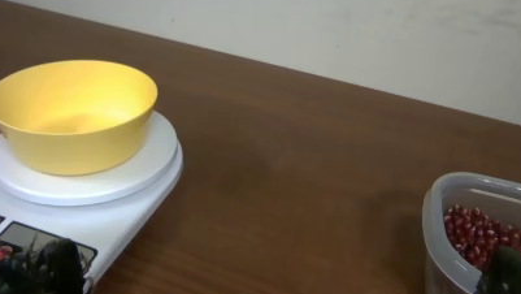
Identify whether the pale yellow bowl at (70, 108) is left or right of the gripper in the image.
My answer: left.

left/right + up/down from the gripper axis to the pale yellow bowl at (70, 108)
It's 19.2 centimeters left and 8.1 centimeters down.

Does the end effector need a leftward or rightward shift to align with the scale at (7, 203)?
Left!

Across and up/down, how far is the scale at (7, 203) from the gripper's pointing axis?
Move the gripper 20.0 centimeters left and 11.3 centimeters down.

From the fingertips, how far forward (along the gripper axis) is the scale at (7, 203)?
Something like 17.0 centimeters.

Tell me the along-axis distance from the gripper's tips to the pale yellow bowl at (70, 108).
Estimated 26.3 centimeters.

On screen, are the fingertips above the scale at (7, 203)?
No.

